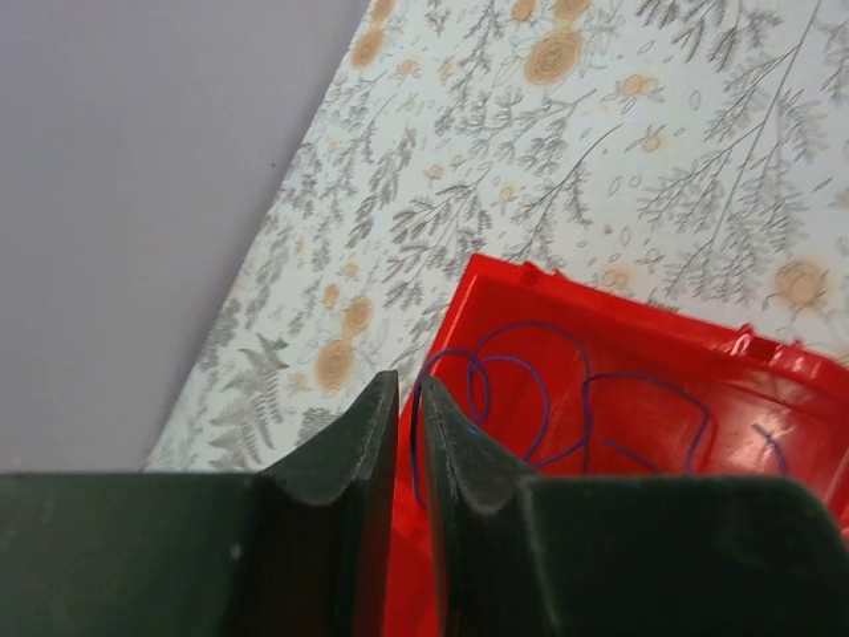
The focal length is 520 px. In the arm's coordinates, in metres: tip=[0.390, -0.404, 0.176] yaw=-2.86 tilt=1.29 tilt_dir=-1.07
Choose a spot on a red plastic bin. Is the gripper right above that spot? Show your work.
Red plastic bin: pixel (638, 408)
Spot straight below the gripper: (588, 440)
Offset right in the image: about 0.026 m
Offset up in the image: about 0.013 m
Image right, in the arm's axes = (cos(yaw), sin(yaw)) = (cos(-2.86), sin(-2.86)) = (-0.961, -0.278)
Image up, in the arm's axes = (-sin(yaw), cos(yaw)) = (0.278, -0.961)
Move = offset right * image right + offset up * image up = 0.026 * (-0.961, -0.278) + 0.013 * (0.278, -0.961) = (-0.021, -0.020) m
New position = tip + move = (0.390, -0.404) + (-0.021, -0.020) = (0.369, -0.424) m
Length of the move = sqrt((-0.021)^2 + (-0.020)^2) = 0.029 m
Lined up (within 0.02 m)? 0.029 >= 0.02, so no
